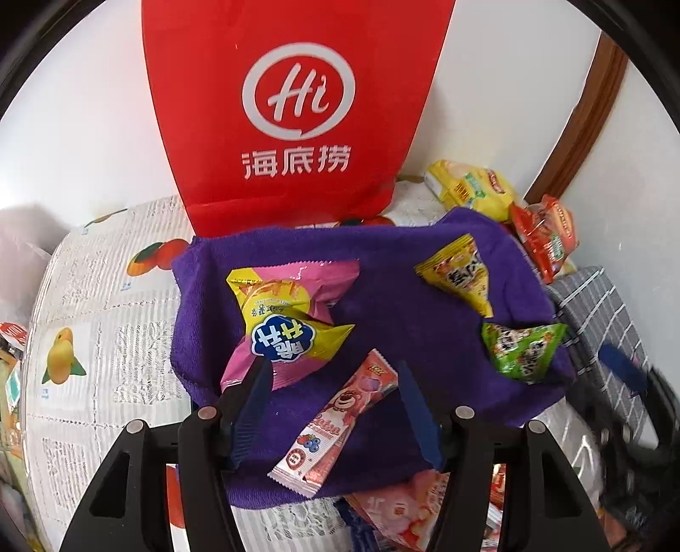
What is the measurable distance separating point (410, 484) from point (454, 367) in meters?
0.114

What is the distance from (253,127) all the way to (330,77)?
70 mm

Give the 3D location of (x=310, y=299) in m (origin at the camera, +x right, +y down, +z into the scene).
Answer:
(-0.016, 0.003, 0.160)

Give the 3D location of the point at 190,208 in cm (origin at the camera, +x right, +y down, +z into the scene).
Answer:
(-14.2, -8.4, 21.8)

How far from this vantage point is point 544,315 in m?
0.203

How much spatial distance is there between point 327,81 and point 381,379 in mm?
223

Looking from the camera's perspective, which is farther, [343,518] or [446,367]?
[446,367]

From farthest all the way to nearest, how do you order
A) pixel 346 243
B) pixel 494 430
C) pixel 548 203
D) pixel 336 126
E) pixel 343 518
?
pixel 548 203 > pixel 346 243 > pixel 336 126 > pixel 343 518 > pixel 494 430

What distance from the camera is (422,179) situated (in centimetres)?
38.2

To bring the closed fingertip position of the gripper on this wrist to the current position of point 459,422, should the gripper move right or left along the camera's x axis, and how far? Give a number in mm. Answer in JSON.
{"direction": "right", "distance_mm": 39}

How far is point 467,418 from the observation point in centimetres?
6.9

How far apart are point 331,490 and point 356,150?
25.9cm

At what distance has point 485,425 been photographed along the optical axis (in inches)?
2.53

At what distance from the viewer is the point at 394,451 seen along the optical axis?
155mm

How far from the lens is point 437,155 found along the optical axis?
0.361m

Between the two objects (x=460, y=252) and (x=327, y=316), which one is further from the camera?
(x=460, y=252)

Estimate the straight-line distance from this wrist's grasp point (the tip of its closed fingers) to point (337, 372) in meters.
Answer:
0.069

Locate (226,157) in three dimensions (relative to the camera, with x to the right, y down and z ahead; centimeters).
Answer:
(-9.0, -11.3, 18.1)

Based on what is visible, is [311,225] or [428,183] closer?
[311,225]

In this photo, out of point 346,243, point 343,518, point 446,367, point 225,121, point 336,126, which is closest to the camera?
point 343,518

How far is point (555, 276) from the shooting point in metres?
0.279

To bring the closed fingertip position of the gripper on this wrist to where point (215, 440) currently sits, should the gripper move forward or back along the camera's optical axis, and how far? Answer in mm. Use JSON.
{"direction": "back", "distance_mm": 66}

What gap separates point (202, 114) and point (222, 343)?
0.175 meters

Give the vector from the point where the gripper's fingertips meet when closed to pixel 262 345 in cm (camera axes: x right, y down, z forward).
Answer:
(-4.3, -0.4, 1.8)

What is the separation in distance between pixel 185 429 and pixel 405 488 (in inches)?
5.20

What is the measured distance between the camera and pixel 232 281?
195 mm

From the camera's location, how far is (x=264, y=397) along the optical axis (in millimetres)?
100
